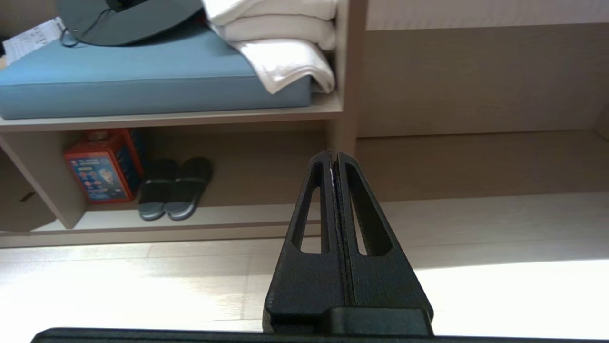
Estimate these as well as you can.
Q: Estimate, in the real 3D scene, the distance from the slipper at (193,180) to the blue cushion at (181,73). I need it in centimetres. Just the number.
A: 42.8
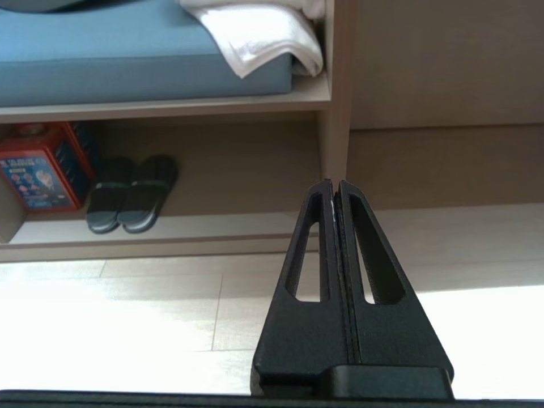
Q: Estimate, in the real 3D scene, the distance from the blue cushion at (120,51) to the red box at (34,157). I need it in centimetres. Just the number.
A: 42.0
